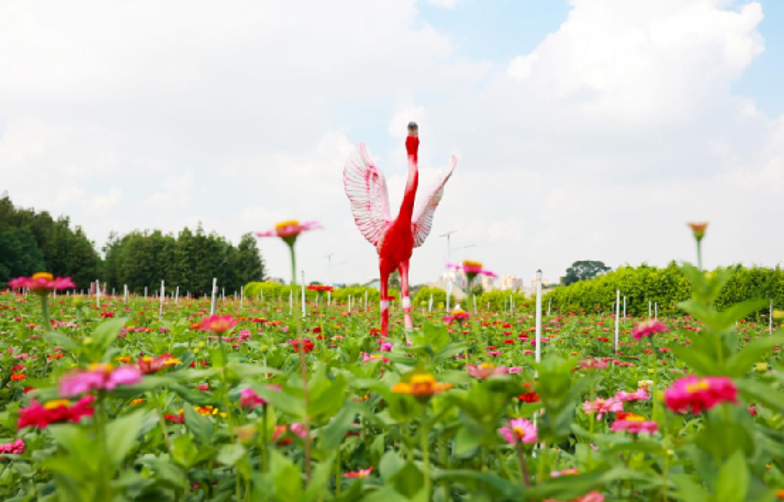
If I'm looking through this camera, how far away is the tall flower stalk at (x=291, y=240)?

75.0 centimeters

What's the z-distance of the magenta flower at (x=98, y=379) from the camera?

64.4 centimeters

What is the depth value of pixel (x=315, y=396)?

72.1 centimeters

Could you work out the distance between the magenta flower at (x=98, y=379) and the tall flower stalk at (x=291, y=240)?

24.8 centimeters

